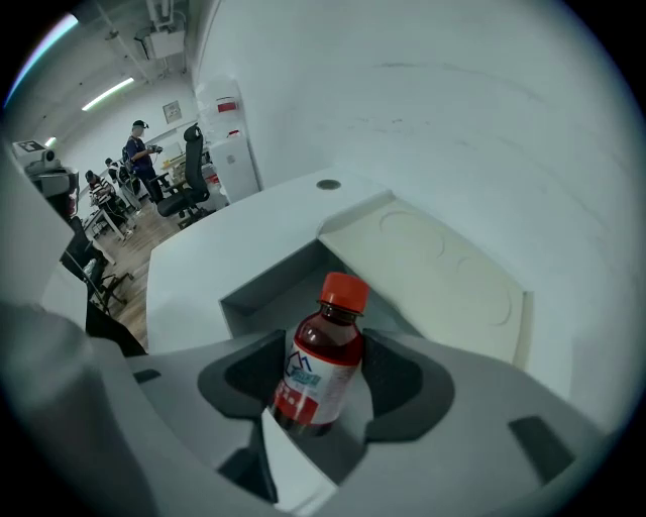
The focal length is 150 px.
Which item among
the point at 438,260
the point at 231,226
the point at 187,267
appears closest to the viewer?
the point at 438,260

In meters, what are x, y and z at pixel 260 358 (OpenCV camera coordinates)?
(-0.031, 0.048, 0.062)

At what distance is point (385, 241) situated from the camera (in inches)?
5.17

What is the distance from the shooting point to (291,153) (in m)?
0.596

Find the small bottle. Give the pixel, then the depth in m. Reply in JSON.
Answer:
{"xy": [321, 363], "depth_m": 0.071}

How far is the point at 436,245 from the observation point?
12.4 cm

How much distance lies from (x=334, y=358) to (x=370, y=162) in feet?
1.428

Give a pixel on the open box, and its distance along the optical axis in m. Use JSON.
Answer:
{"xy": [265, 287], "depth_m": 0.152}

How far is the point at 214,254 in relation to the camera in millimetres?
209

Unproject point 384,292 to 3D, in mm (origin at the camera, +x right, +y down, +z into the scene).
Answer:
(41, 24, 101)

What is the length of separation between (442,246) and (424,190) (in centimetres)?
24.7

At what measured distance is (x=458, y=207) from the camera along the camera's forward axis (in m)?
0.248

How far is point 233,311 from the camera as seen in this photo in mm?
137

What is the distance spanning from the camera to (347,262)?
12.1 cm

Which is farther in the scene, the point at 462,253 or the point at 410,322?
the point at 462,253

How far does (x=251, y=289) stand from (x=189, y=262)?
0.161 m

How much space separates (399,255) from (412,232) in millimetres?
37

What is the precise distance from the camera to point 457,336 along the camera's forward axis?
0.074 m

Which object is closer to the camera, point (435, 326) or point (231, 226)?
point (435, 326)
